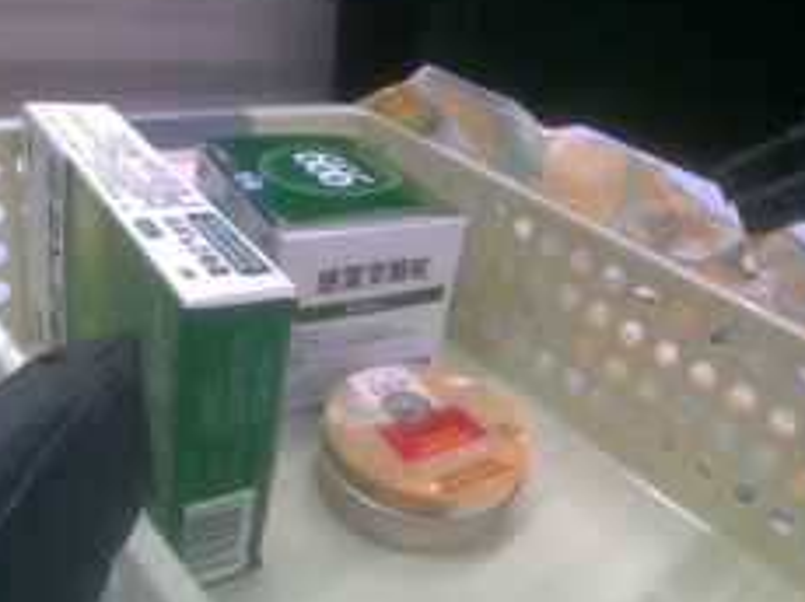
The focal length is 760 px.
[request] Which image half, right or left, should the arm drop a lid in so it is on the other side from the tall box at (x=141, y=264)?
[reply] right
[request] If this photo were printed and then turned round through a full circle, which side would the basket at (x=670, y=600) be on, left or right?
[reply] right
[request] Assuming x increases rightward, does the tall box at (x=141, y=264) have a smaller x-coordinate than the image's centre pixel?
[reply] yes
